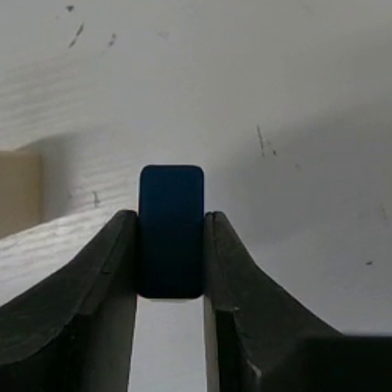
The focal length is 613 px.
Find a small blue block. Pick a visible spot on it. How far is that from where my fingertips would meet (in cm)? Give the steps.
Where the fingertips would meet: pixel (169, 228), depth ≈ 14.9 cm
Small blue block: pixel (171, 216), depth ≈ 13.8 cm
Ahead = object depth - fingertip depth = 13.8 - 14.9 = -1.1 cm
Right of the fingertips ≈ 0.1 cm
Down from the fingertips ≈ -0.4 cm
Total distance = √(ahead² + right² + down²) = √((-1.1)² + 0.1² + (-0.4)²) = 1.2 cm
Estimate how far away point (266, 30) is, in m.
0.244
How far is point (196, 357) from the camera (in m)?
0.242
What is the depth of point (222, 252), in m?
0.113
